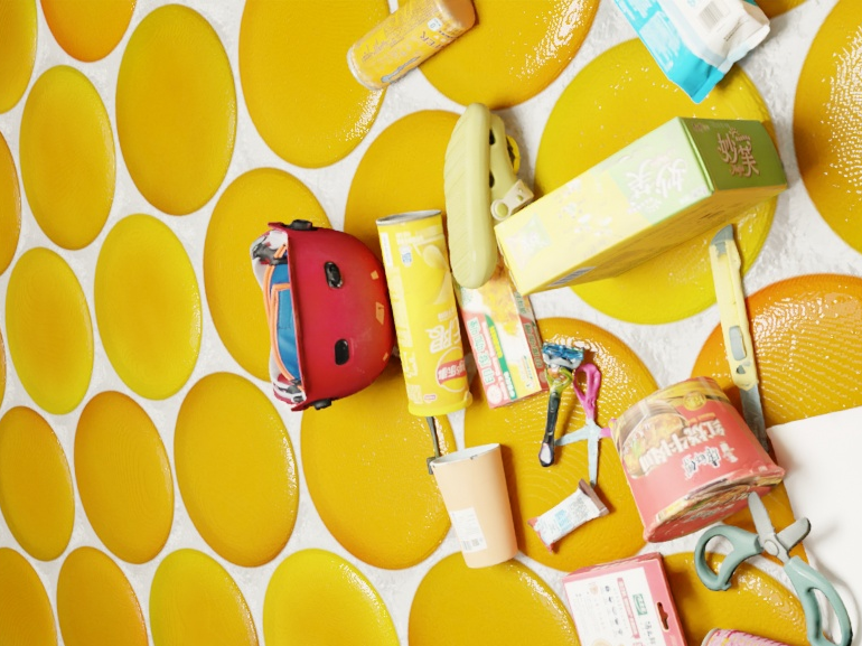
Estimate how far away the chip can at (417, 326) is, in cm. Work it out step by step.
Edges: (407, 212), (442, 415)
Real size across the view ≈ 22.0 cm
Apparent size = sqrt((442 - 407)^2 + (415 - 212)^2) = 206 px
Focal length ≈ 1030 px
Distance = focal length * real size / apparent size = 1030 * 22.0 / 206 = 110.0 cm
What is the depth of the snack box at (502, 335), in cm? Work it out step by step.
Edges: (498, 265), (535, 395)
Real size across the view ≈ 14.4 cm
Apparent size = sqrt((535 - 498)^2 + (395 - 265)^2) = 135 px
Distance = focal length * real size / apparent size = 1030 * 14.4 / 135 = 109.9 cm
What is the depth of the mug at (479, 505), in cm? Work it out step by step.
Edges: (464, 448), (486, 567)
Real size across the view ≈ 13.2 cm
Apparent size = sqrt((486 - 464)^2 + (567 - 448)^2) = 121 px
Distance = focal length * real size / apparent size = 1030 * 13.2 / 121 = 112.4 cm
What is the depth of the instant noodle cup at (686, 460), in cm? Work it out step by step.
Edges: (644, 540), (784, 470)
Real size across the view ≈ 14.1 cm
Apparent size = sqrt((784 - 644)^2 + (540 - 470)^2) = 157 px
Distance = focal length * real size / apparent size = 1030 * 14.1 / 157 = 92.5 cm
